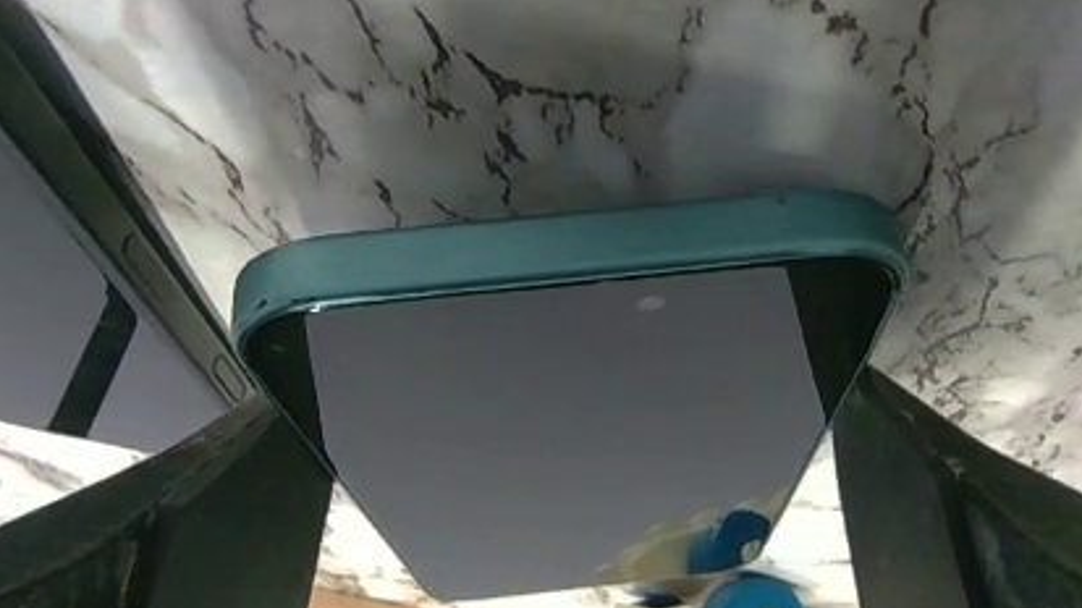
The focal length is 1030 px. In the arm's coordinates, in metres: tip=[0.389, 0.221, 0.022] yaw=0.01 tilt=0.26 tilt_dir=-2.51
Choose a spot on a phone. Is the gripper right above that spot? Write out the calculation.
Phone: at (551, 394)
Spot straight below the gripper: (588, 390)
Gap right in the picture ≈ -0.002 m
Gap up in the picture ≈ 0.017 m
Picture right, in the arm's axes = (cos(yaw), sin(yaw)) = (cos(0.01), sin(0.01)) = (1.000, 0.010)
Picture up, in the arm's axes = (-sin(yaw), cos(yaw)) = (-0.010, 1.000)
Move = gap right × picture right + gap up × picture up = -0.002 × (1.000, 0.010) + 0.017 × (-0.010, 1.000) = (-0.002, 0.017) m
Goal = tip + move = (0.389, 0.221) + (-0.002, 0.017) = (0.387, 0.238) m
Length of the move = √((-0.002)² + 0.017²) = 0.017 m
Lined up (within 0.02 m)? 0.017 < 0.02, so yes
